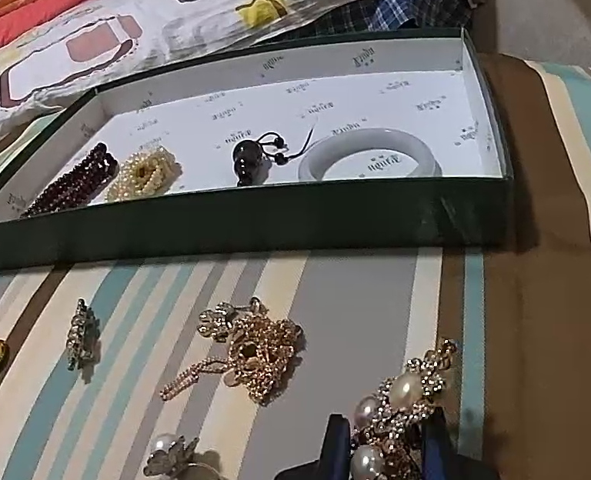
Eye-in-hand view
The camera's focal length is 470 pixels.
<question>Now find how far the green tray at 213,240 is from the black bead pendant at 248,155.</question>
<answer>Somewhere around 6.7 cm.</answer>
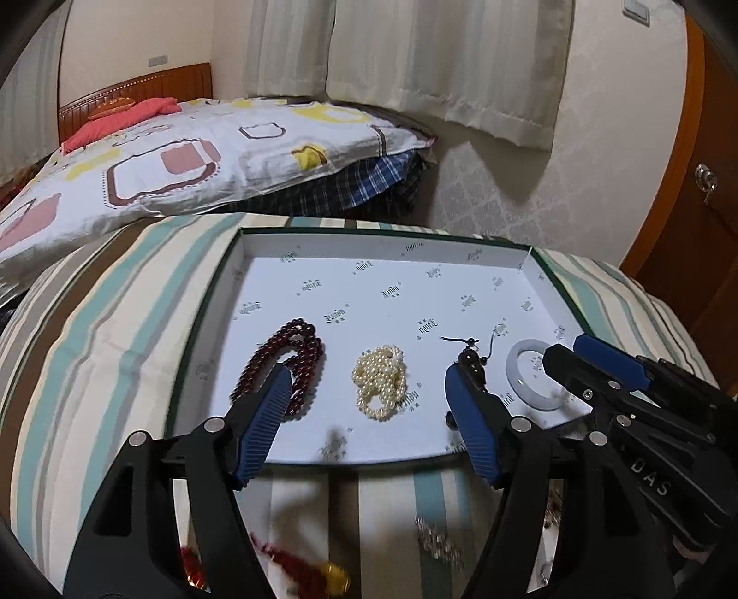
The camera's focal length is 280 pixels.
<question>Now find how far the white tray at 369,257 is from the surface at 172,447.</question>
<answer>Somewhere around 24.6 cm.</answer>
